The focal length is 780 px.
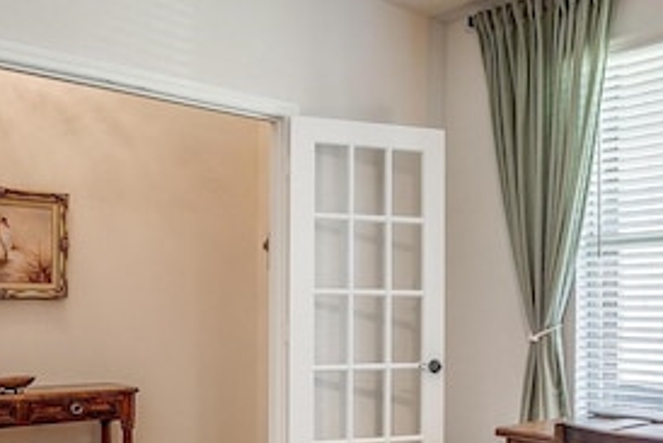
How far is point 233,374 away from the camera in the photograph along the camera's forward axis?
18.8 feet

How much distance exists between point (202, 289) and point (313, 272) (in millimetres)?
2156

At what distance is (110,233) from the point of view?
5329 mm

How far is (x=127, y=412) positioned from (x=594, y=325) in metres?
2.85

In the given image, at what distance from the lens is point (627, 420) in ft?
10.1

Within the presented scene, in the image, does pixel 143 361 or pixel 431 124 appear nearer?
pixel 431 124

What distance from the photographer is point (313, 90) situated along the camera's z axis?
3.96m

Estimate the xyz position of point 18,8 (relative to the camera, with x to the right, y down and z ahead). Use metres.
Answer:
(-1.15, -0.77, 3.09)

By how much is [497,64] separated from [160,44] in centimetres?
170

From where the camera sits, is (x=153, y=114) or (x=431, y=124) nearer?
(x=431, y=124)

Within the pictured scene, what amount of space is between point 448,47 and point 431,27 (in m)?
0.14

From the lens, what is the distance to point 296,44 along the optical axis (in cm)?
392

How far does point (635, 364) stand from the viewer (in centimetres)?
347

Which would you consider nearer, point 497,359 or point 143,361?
point 497,359

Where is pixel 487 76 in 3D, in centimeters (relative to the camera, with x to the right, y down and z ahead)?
(82, -74, 418)

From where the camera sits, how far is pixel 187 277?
18.4 feet

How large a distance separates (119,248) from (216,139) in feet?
3.61

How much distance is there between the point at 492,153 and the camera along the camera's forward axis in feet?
13.7

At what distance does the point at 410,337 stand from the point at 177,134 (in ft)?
8.46

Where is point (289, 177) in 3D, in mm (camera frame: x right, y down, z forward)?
(-191, -190, 3738)

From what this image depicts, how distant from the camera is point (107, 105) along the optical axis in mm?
5401
